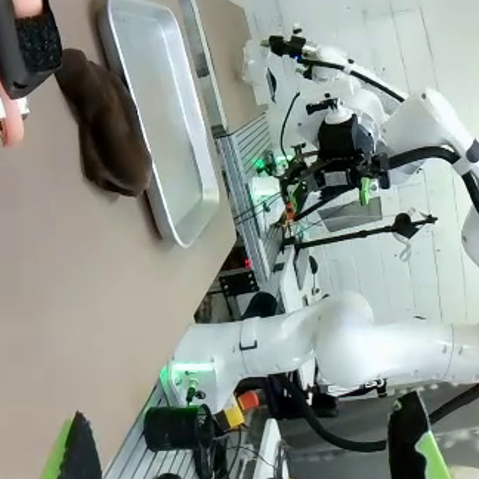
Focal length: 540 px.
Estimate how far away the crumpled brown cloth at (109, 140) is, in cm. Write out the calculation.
Real size ≈ 17.1 cm
Endpoints: (84, 51), (125, 195)
Apparent size = √((125 − 84)² + (195 − 51)²) = 150 px
Distance = focal length × real size ÷ apparent size = 540 × 17.1 ÷ 150 = 61.6 cm
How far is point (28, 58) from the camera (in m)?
0.240
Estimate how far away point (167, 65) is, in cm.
89.4
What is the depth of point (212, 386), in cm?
103.2
